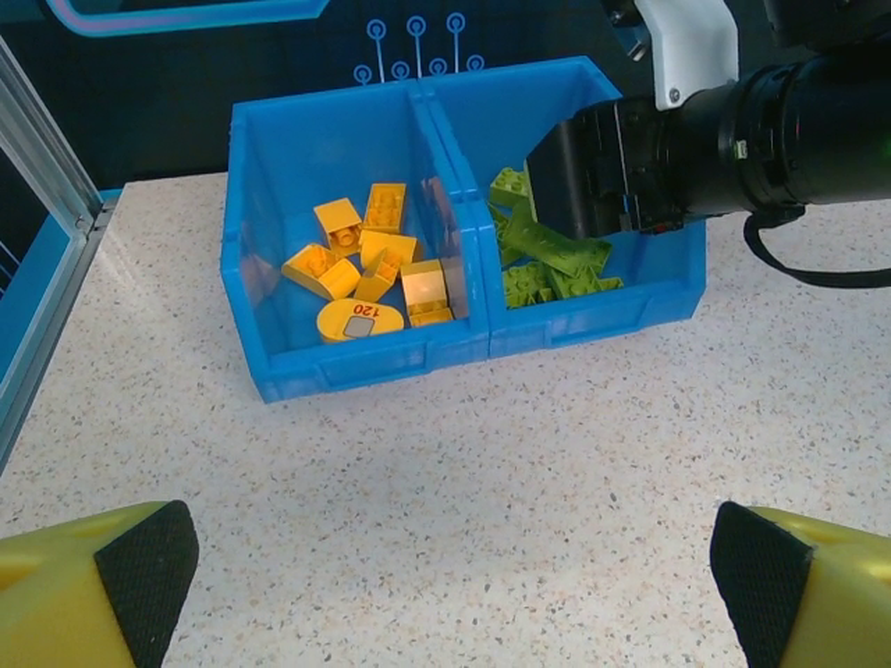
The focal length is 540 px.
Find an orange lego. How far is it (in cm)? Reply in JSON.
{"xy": [341, 223], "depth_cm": 45.6}
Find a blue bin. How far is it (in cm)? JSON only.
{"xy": [304, 152], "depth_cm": 46.3}
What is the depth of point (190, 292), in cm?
46.3
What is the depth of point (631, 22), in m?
0.255
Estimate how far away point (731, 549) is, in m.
0.088
